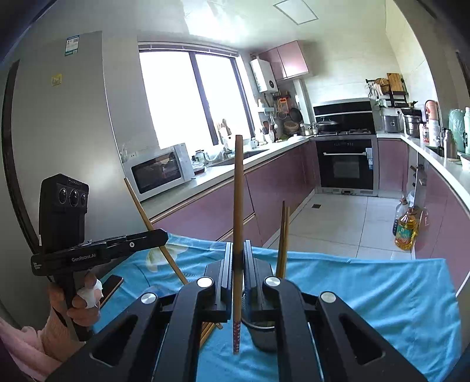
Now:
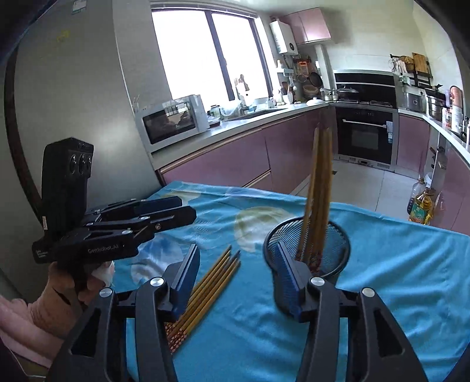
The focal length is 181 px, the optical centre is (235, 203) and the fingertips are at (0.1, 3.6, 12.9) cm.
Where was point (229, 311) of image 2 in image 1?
[216, 349]
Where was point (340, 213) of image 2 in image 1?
[311, 262]
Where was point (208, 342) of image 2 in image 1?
[201, 373]
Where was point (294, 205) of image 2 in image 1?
[269, 258]
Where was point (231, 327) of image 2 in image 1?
[218, 362]
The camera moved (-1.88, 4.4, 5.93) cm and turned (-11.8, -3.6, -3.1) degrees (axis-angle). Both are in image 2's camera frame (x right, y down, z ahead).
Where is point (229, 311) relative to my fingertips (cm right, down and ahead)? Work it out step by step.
Match in image 1: (216, 349)
Lens distortion: too large to triangulate
Depth ≈ 21.6 cm
Right of the camera ≈ -0.9 cm
Down from the camera ≈ 14.7 cm
Offset = (right, down, depth) - fingertips = (-0.9, 14.7, 21.6) - (0.1, 3.6, 12.9) = (-1.0, 11.1, 8.7) cm
If I closed now, would that point be between the fingertips? no
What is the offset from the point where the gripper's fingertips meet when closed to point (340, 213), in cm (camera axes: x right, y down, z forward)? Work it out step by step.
Match in image 1: (311, 262)
Lens distortion: too large to triangulate
Depth ≈ 30.5 cm
Right of the camera ≈ 20.2 cm
Down from the camera ≈ 1.9 cm
Offset = (right, down, depth) - fingertips = (20.2, 1.9, 30.5) - (0.1, 3.6, 12.9) = (20.1, -1.7, 17.6) cm
If I closed now, would that point be between the fingertips? no
